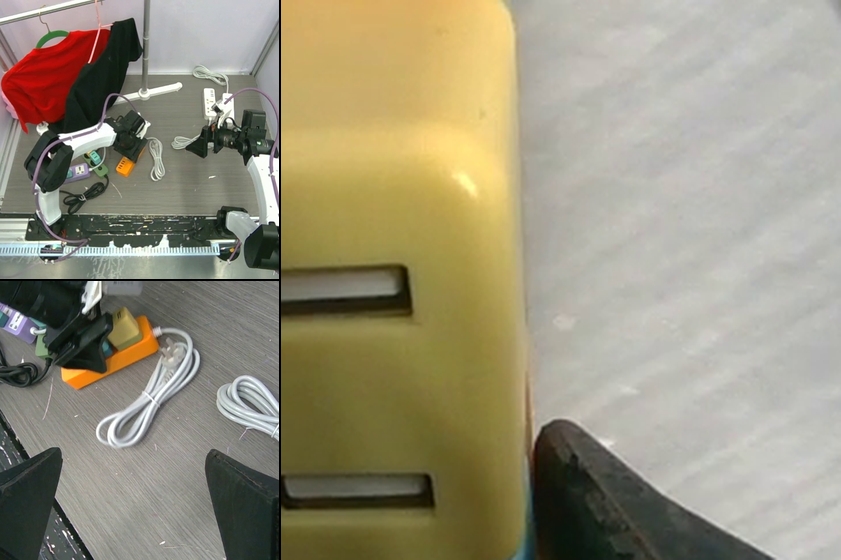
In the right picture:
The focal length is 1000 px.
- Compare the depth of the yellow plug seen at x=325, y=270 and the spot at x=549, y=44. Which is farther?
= spot at x=549, y=44
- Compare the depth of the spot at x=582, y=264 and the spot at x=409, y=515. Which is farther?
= spot at x=582, y=264
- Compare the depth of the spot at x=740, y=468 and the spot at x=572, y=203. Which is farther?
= spot at x=740, y=468
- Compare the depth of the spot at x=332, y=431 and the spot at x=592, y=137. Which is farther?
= spot at x=592, y=137
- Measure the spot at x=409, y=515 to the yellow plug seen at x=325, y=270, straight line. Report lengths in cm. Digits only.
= 2.6
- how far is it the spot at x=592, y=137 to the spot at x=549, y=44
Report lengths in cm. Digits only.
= 1.6
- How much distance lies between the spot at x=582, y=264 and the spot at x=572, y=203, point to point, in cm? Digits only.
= 1.1
